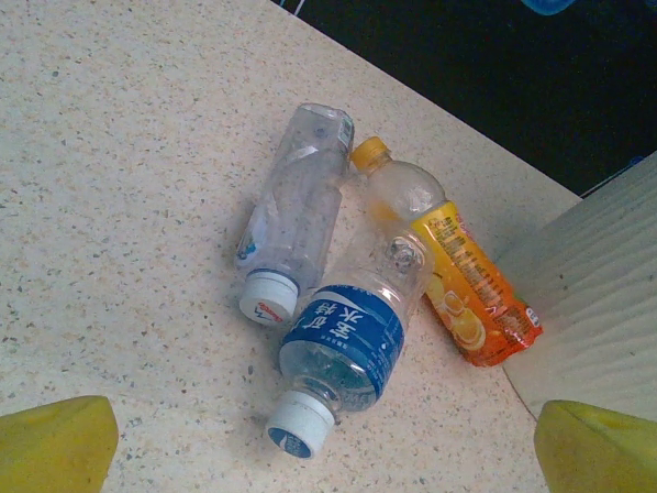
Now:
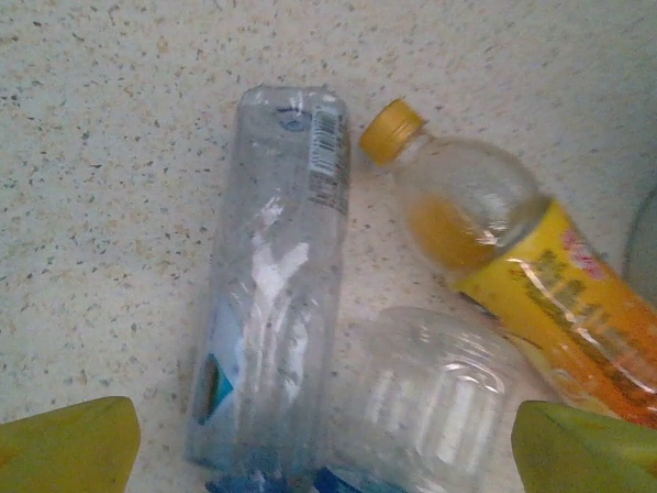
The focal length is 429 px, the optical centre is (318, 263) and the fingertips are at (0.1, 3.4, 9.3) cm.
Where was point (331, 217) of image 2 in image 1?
[342, 163]
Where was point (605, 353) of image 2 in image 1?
[474, 277]
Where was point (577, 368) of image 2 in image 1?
[459, 288]
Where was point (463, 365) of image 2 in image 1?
[406, 244]
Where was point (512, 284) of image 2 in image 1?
[430, 231]
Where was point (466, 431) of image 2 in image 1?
[405, 276]
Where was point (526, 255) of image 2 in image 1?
[438, 216]
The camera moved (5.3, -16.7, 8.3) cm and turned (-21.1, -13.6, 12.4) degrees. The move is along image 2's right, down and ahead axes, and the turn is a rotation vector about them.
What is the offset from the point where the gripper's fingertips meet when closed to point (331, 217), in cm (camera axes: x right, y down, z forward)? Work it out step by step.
In image 1: (342, 163)
Lens distortion: small
Without the rotation = (342, 163) rotated by (21.1, 13.6, -12.4) degrees = (415, -53)
Parallax in y = -53 - 217 = -270 px
Pixels from centre = -53 - 263 = -316 px
Depth = (focal length · move down - pixels from centre · move ahead) / parallax = (429 · (-16.7) - (-316) · 8.3) / (-270) = (-7164.3 - (-2622.8)) / (-270) = -4541.5 / (-270) = 16.8 cm
Right of the camera = (x - centre x) · depth / focal length = (331 - 318) · 16.8 / 429 = 0.5 cm
Down from the camera = (y - centre y) · depth / focal length = (217 - 263) · 16.8 / 429 = -1.8 cm
Offset = (right, down, depth) - fingertips = (0.5, -1.8, 16.8) - (0.1, 3.4, 9.3) = (0.4, -5.2, 7.5) cm
Between the fingers? no
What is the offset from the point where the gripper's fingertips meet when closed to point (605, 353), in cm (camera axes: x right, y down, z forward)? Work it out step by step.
In image 1: (474, 277)
Lens distortion: small
Without the rotation = (474, 277) rotated by (21.1, 13.6, -12.4) degrees = (602, 49)
Parallax in y = 49 - 353 = -304 px
Pixels from centre = 49 - 263 = -214 px
Depth = (focal length · move down - pixels from centre · move ahead) / parallax = (429 · (-16.7) - (-214) · 8.3) / (-304) = (-7164.3 - (-1776.2)) / (-304) = -5388.1 / (-304) = 17.7 cm
Right of the camera ≈ 12.0 cm
Down from the camera ≈ 3.8 cm
Offset = (right, down, depth) - fingertips = (12.0, 3.8, 17.7) - (0.1, 3.4, 9.3) = (11.9, 0.4, 8.4) cm
Between the fingers? no
